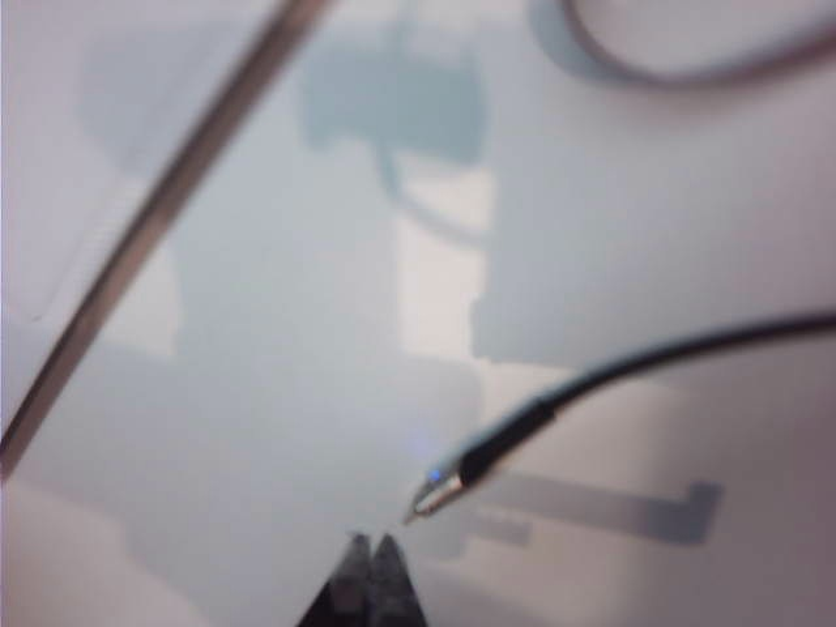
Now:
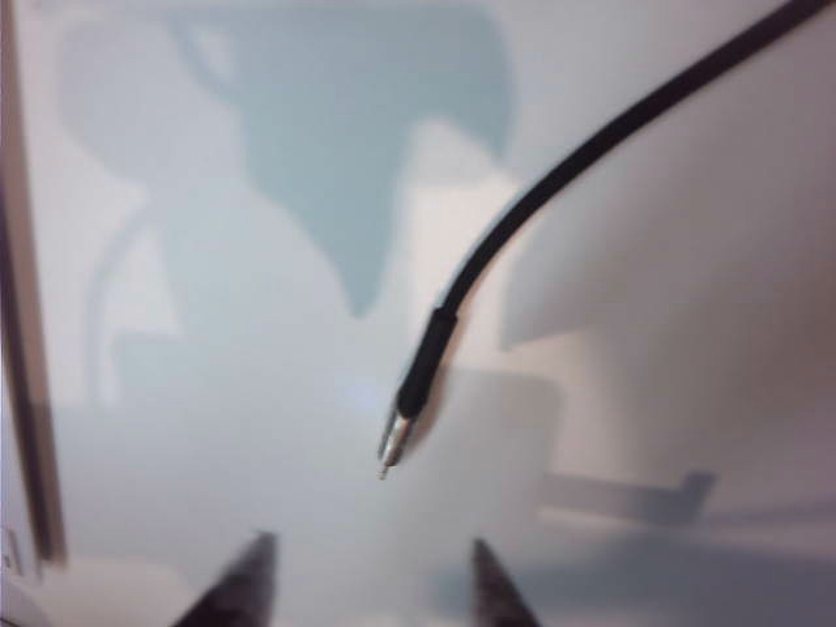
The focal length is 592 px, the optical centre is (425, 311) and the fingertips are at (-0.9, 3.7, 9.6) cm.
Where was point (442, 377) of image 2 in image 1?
[508, 454]
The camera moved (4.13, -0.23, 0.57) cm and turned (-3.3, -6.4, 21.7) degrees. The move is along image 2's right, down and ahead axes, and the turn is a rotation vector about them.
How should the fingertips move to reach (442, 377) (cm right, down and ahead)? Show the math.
Same point in image 1: (508, 454)
Lens distortion: small
Without the rotation = (508, 454) rotated by (3.3, 6.4, -21.7) degrees = (616, 369)
Disparity in x = 616 - 442 = 174 px
Pixels from centre = 616 - 425 = 191 px
Depth = (focal length * move right - pixels from centre * move ahead) / disparity = (592 * 4.13 - 191 * 0.57) / 174 = (2444.96 - 108.87) / 174 = 2336.09 / 174 = 13.4 cm
Right of the camera = (x - centre x) * depth / focal length = (442 - 425) * 13.4 / 592 = 0.4 cm
Down from the camera = (y - centre y) * depth / focal length = (377 - 311) * 13.4 / 592 = 1.5 cm
From the fingertips = (right, down, depth) - fingertips = (0.4, 1.5, 13.4) - (-0.9, 3.7, 9.6) = (1.3, -2.2, 3.8) cm
Between the fingers? no
